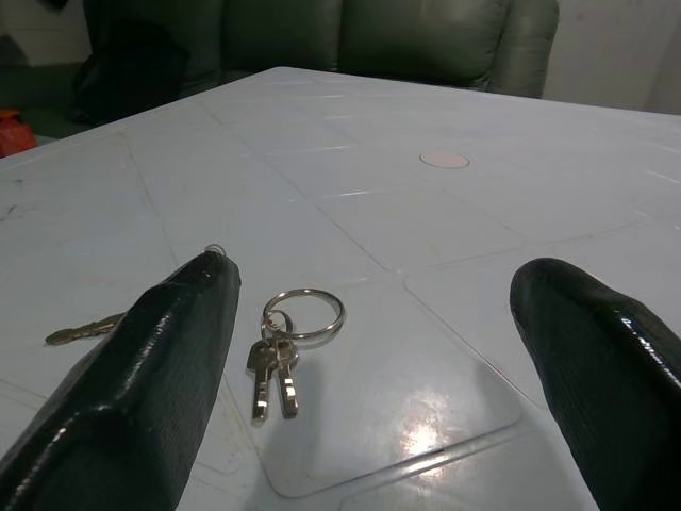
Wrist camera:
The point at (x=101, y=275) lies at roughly 24 cm from the camera.
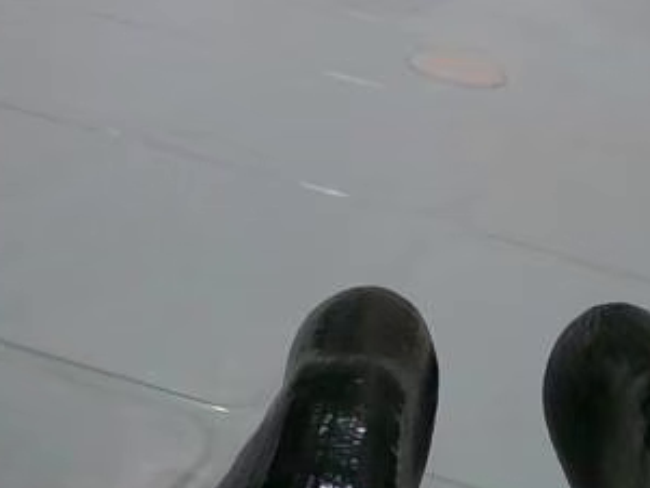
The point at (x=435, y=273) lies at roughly 25 cm from the camera.
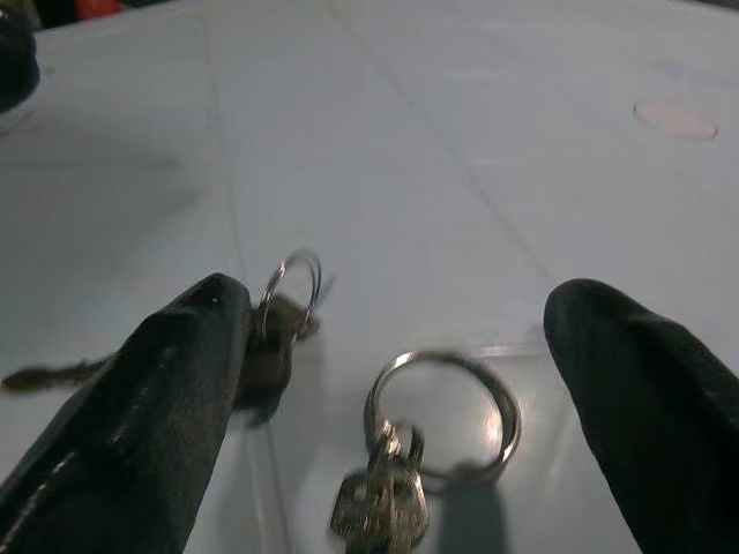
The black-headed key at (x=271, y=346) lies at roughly 13 cm from the camera.
